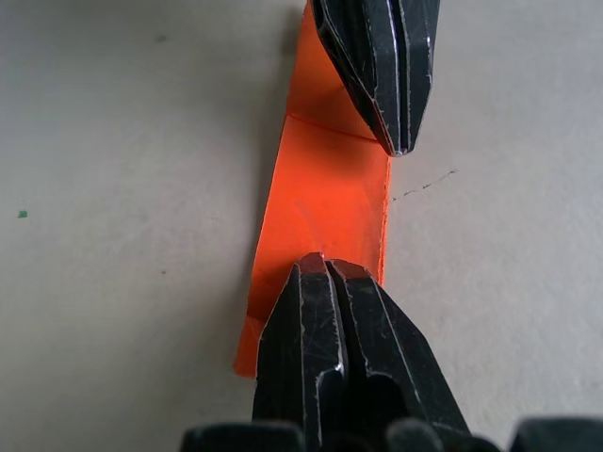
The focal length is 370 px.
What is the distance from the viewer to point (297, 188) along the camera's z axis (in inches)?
4.46

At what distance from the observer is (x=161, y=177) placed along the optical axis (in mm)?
119

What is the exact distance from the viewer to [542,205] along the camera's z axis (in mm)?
115

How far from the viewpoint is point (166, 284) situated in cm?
10.5

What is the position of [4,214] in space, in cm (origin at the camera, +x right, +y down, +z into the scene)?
(-9.3, -0.3, 11.4)

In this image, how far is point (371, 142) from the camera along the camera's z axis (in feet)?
0.394

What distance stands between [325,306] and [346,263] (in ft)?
0.089

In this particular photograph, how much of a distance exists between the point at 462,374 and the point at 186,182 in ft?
0.320

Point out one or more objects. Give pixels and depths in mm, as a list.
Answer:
- paper [330,199]: 112 mm

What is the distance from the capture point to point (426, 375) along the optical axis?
61 millimetres

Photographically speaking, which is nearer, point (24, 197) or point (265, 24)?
point (24, 197)

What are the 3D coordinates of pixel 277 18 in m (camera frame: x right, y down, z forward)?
(-0.010, -0.083, 0.147)

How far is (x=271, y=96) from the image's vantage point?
0.131 meters

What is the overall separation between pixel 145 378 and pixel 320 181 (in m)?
0.073

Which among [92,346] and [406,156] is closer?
[92,346]

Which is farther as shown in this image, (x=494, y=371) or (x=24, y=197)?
(x=24, y=197)

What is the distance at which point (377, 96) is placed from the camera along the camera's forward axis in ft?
0.318

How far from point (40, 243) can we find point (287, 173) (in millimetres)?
78
